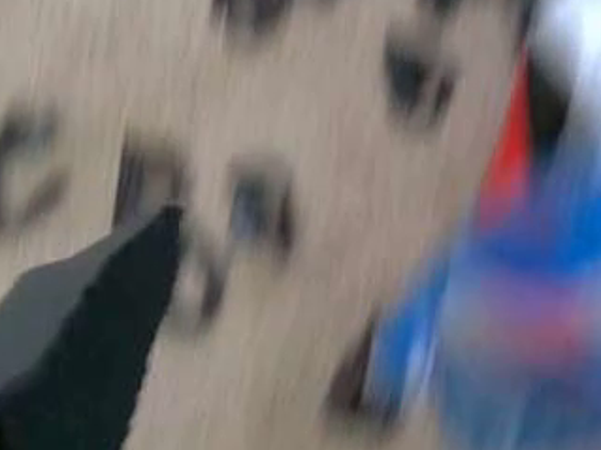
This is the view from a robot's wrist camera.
[request] Using depth, how far is point (213, 159) from point (247, 262)? A rough figure will do. Tell me briefly.
[reply] Just about 69 mm.
[request] Estimate depth: point (213, 159). A rough figure will do. Tell me briefly.
[reply] About 486 mm.
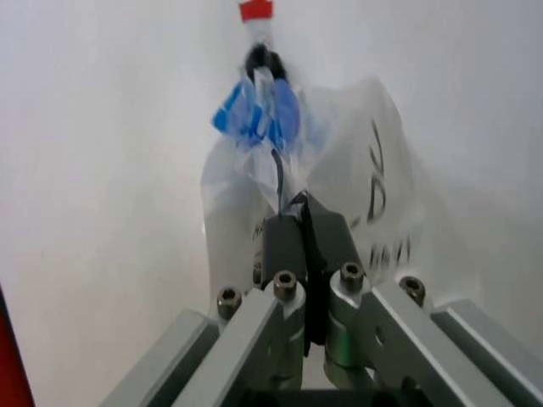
[request] Using depth, how far is point (522, 69) from point (467, 220)? A rough figure will do. Tell me briefly.
[reply] Just about 184 mm.
[request] Estimate depth: point (496, 91). A rough figure will do. Tell me briefly.
[reply] About 419 mm.
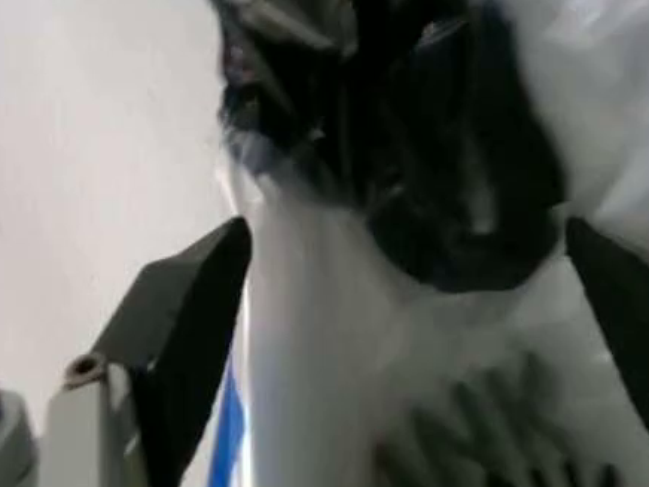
[request] Using depth, how far is point (636, 51) from point (447, 11)? A rough figure will do. Tell me briefly.
[reply] Just about 43 mm.
[request] Estimate depth: point (405, 382). A rough figure will do. Tell me briefly.
[reply] About 164 mm.
